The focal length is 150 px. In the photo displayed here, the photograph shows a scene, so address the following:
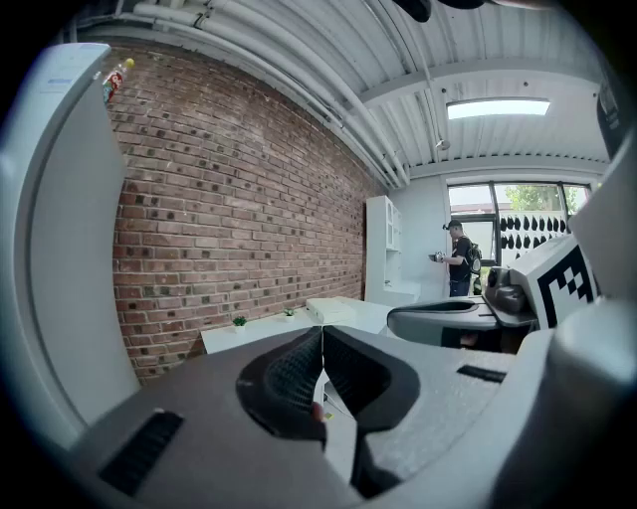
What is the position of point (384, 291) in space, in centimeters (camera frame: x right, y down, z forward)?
(77.8, 46.9, 169.4)

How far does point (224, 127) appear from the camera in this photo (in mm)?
655

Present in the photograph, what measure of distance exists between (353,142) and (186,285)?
6.928ft

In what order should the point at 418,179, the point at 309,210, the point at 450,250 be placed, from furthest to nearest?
the point at 418,179 > the point at 450,250 > the point at 309,210

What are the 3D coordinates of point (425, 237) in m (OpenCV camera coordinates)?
(1.966, -0.295, 2.461)

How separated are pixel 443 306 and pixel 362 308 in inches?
43.09

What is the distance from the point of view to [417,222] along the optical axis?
8.395 ft

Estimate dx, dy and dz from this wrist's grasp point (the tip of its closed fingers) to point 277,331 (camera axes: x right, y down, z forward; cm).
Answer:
(-23.6, 36.9, 62.4)

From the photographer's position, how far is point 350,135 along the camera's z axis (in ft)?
4.770

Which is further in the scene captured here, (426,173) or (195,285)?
(426,173)

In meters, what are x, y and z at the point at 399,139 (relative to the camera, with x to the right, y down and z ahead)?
(1.201, -1.713, 1.794)

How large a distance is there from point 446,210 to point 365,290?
7.194 feet

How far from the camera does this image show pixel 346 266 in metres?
1.638

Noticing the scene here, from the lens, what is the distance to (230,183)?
736 mm

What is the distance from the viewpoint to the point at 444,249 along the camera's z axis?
2.242 m

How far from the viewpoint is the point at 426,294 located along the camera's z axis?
2.375 metres

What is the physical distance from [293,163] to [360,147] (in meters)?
1.134

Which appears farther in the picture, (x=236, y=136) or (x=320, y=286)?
(x=320, y=286)

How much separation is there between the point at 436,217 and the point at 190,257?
3.363m

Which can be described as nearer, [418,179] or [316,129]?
[316,129]

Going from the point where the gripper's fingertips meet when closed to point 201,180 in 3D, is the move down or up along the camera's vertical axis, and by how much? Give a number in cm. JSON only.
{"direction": "up", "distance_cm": 43.0}

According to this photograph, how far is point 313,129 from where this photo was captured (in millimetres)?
1220

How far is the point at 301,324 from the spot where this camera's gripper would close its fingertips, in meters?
0.831

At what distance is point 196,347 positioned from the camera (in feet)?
1.917

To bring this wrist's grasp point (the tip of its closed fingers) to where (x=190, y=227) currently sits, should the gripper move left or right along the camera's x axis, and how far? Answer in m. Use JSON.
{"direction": "left", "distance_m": 0.641}

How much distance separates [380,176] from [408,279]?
1992mm

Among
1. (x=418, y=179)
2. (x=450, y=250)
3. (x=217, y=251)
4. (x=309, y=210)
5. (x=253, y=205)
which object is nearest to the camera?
(x=217, y=251)
